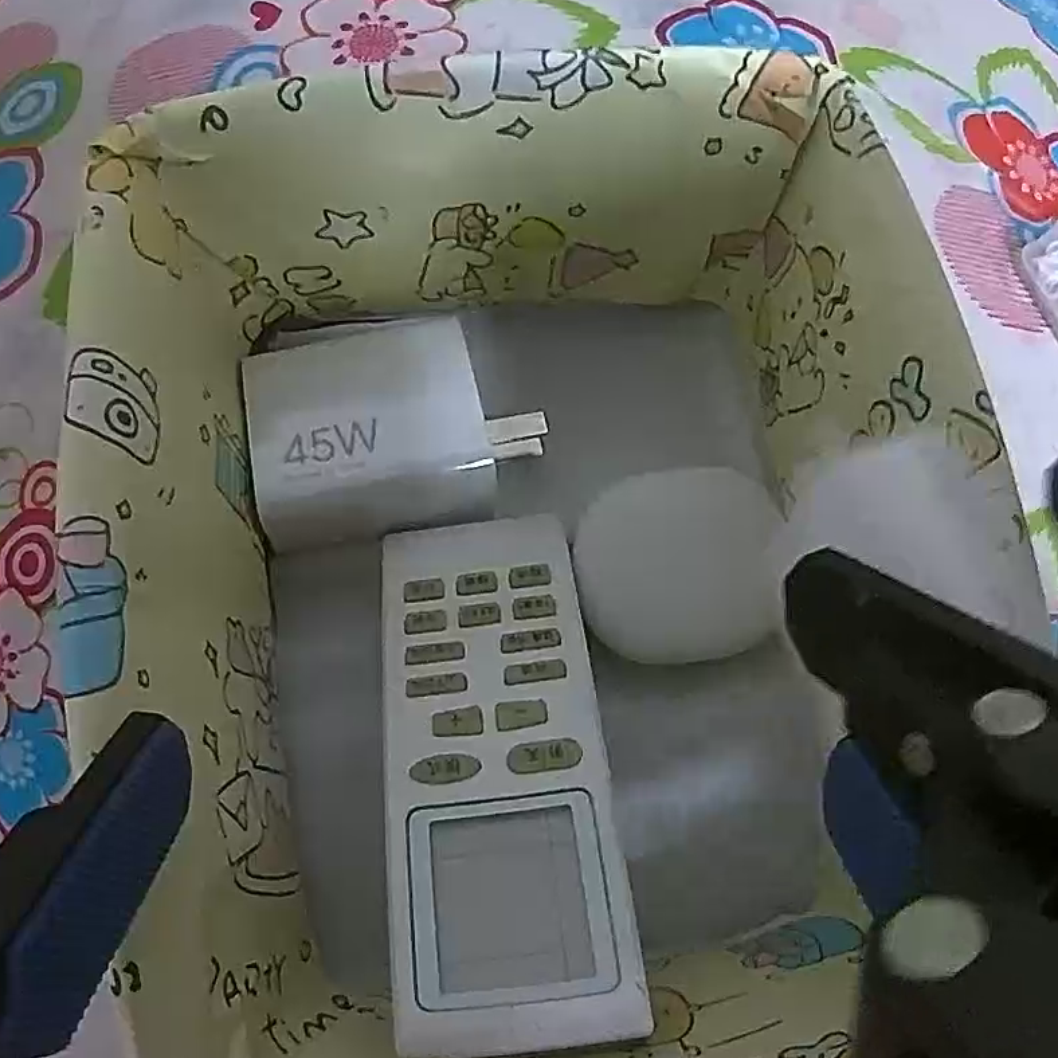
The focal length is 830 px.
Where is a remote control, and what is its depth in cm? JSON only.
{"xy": [510, 909], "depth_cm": 13.3}
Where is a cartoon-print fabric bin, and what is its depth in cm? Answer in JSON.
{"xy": [720, 176], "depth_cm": 17.7}
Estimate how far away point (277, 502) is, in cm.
18.3
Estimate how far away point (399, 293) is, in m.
0.206
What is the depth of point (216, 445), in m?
0.167
